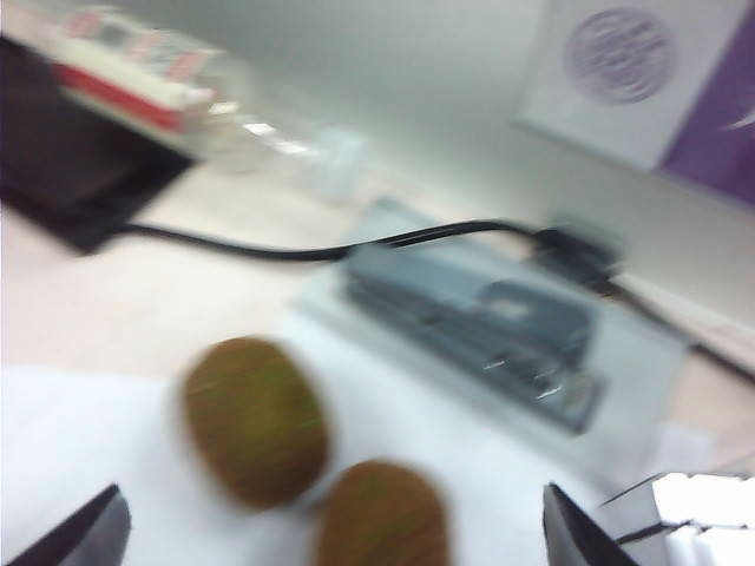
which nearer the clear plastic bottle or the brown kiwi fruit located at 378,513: The brown kiwi fruit
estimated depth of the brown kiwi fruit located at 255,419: 8.0 inches
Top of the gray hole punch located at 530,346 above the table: 2.3 inches
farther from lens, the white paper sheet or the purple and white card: The white paper sheet
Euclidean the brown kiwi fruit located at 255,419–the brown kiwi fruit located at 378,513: 2.3 inches
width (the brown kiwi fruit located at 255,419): 1.8 inches
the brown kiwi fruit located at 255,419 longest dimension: 2.7 inches
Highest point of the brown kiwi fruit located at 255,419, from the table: 2.0 inches
